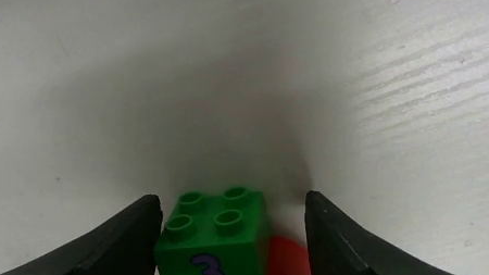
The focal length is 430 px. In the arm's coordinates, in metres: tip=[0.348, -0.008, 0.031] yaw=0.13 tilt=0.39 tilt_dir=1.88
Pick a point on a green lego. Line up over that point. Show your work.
Green lego: pixel (213, 247)
Going straight down, the gripper lands at: (232, 202)
Error right in the picture ≈ -0.003 m
Error up in the picture ≈ 0.002 m
Picture right, in the arm's axes = (cos(yaw), sin(yaw)) = (cos(0.13), sin(0.13)) = (0.992, 0.130)
Picture up, in the arm's axes = (-sin(yaw), cos(yaw)) = (-0.130, 0.992)
Move = error right · picture right + error up · picture up = -0.003 · (0.992, 0.130) + 0.002 · (-0.130, 0.992) = (-0.003, 0.002) m
Goal = tip + move = (0.348, -0.008) + (-0.003, 0.002) = (0.345, -0.006) m
Length of the move = √((-0.003)² + 0.002²) = 0.004 m
Already lined up (within 0.02 m)? 0.004 < 0.02, so yes
